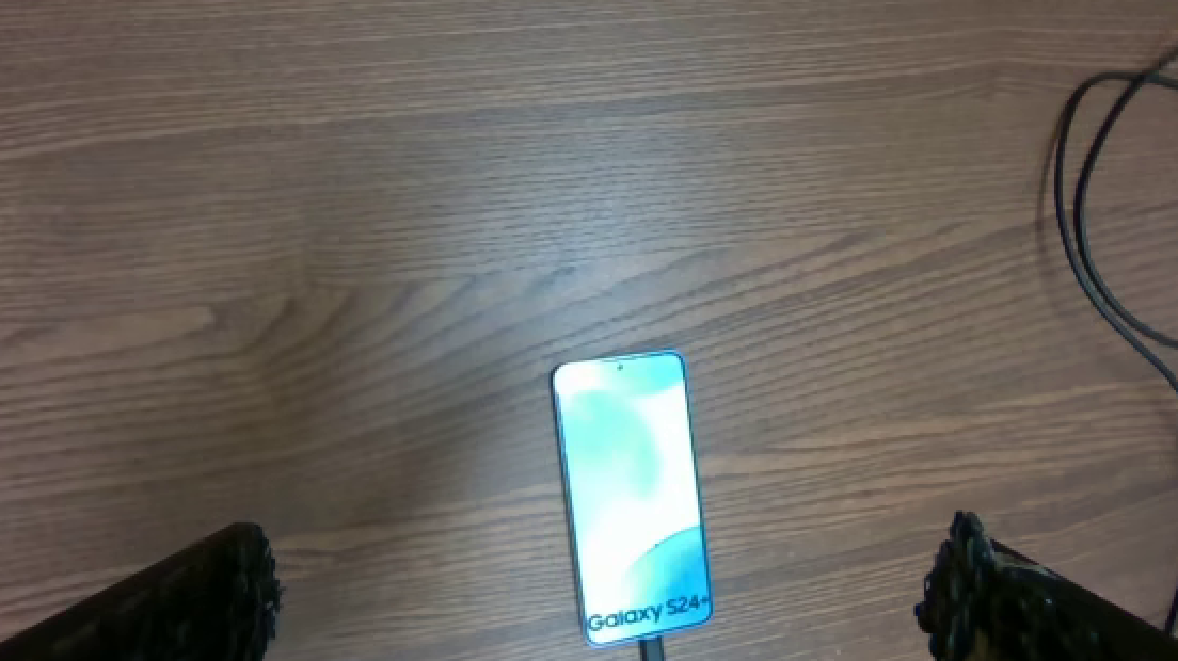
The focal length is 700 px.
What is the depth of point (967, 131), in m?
0.450
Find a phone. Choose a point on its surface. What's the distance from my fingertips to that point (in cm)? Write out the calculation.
Where the fingertips would meet: pixel (607, 564), depth ≈ 9.5 cm
Phone: pixel (639, 538), depth ≈ 39.0 cm
Forward = object depth − fingertip depth = 39.0 − 9.5 = 29.5 cm
Right of the fingertips ≈ 1.5 cm
Down from the fingertips ≈ 8.9 cm
Distance = √(forward² + right² + down²) = √(29.5² + 1.5² + 8.9²) = 30.8 cm
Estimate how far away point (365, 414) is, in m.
0.368
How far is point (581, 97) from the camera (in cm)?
39.6
